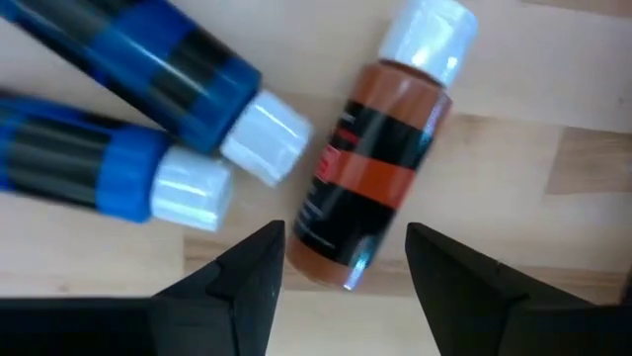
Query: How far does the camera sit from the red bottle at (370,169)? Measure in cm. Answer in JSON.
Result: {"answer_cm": 10}
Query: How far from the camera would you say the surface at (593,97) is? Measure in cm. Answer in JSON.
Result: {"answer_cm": 13}
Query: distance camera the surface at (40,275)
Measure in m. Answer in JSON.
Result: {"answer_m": 0.14}
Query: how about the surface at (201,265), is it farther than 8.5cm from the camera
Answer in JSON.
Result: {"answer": true}
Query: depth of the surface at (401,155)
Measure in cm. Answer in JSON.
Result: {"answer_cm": 11}
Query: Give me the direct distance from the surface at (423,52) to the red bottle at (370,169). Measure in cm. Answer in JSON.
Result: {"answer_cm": 4}
